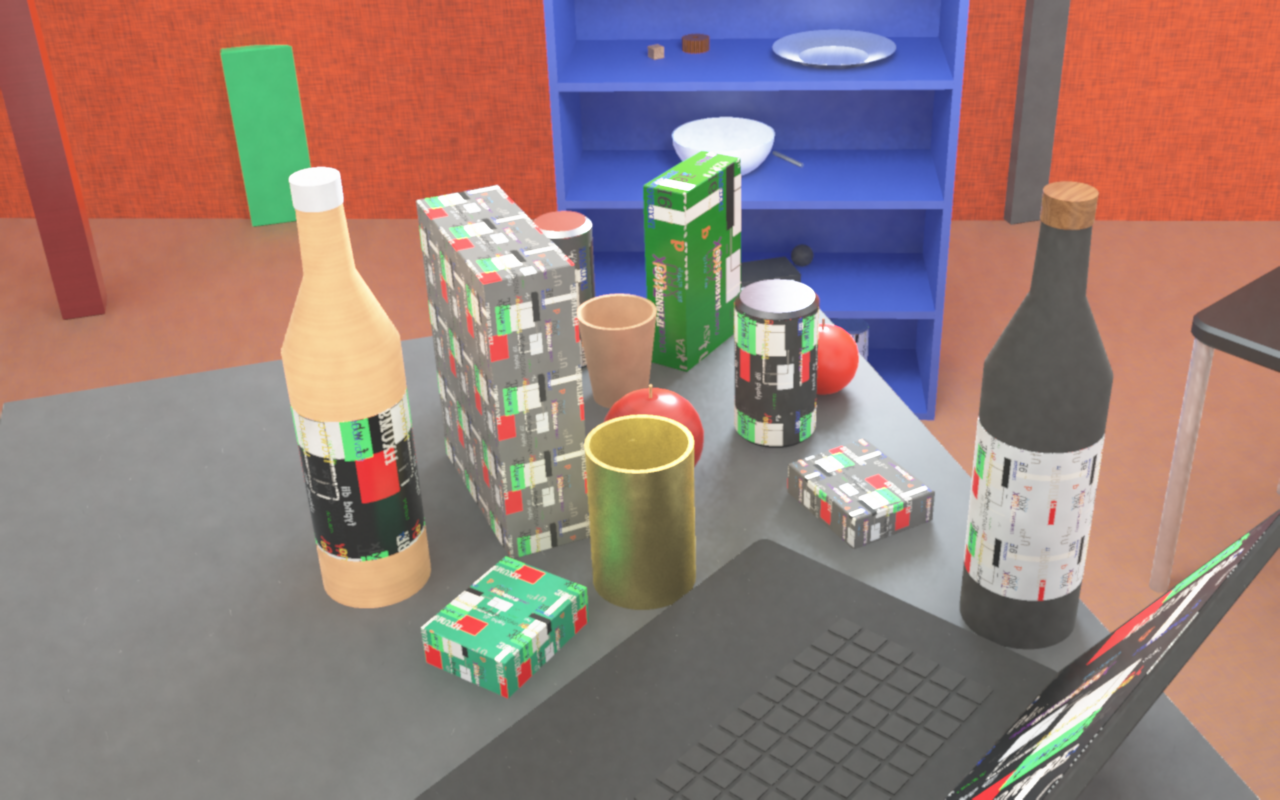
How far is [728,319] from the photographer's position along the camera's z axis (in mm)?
1289

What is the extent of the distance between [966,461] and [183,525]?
1.70m

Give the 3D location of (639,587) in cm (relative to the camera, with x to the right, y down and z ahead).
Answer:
(0.0, 12.7, 95.2)

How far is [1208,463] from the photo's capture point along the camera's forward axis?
8.093 ft

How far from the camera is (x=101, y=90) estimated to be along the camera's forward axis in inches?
135.61

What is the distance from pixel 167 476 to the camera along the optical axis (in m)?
1.13

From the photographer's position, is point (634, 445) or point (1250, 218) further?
point (1250, 218)

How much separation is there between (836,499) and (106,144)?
2.98m

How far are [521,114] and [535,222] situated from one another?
2246 millimetres

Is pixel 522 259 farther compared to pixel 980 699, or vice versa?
pixel 522 259

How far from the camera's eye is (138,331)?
120.20 inches

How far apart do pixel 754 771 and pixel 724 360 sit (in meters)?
0.52

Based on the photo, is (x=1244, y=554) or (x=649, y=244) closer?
(x=1244, y=554)

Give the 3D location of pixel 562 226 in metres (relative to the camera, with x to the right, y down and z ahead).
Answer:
(-0.066, -0.148, 1.200)

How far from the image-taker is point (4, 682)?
91.9 cm

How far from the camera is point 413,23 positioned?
129.69 inches

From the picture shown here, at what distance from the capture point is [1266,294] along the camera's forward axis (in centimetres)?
200.7
